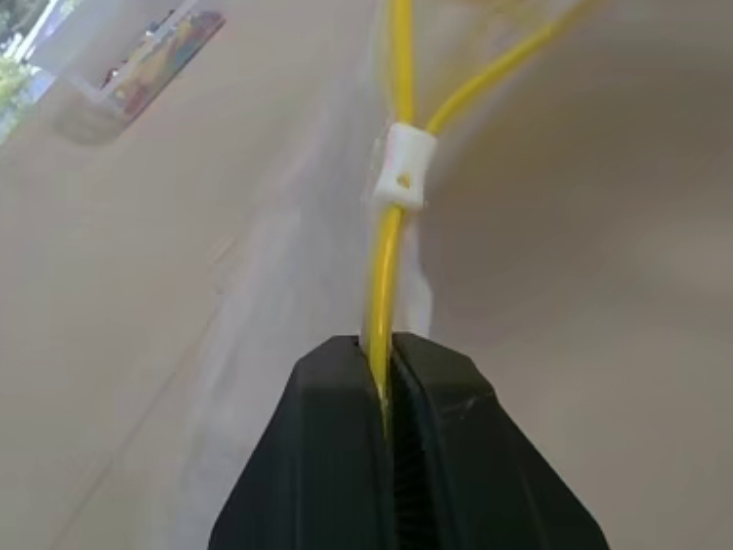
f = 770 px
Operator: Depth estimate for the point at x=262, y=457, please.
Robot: approx. 0.07 meters
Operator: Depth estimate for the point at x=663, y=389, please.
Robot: approx. 0.14 meters
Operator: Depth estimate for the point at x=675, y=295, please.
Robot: approx. 0.15 meters
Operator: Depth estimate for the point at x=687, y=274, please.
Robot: approx. 0.15 meters
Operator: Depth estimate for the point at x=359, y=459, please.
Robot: approx. 0.07 meters
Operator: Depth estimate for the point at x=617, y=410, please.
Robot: approx. 0.14 meters
